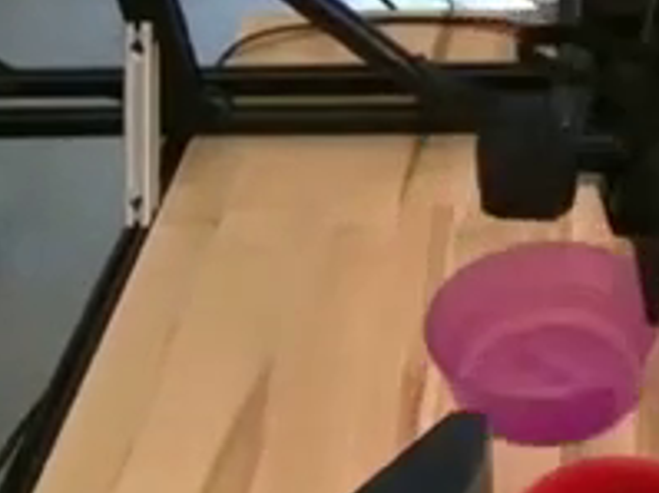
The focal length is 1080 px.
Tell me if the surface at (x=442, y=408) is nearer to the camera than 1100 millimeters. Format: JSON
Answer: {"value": true}
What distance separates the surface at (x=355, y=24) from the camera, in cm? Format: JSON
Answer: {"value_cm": 83.2}
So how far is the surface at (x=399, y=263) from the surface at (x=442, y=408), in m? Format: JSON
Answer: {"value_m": 0.139}
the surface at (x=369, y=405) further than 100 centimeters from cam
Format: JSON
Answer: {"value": false}
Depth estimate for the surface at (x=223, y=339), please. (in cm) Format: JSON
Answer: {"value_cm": 75.0}
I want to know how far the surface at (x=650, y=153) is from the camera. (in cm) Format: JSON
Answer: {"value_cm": 42.6}
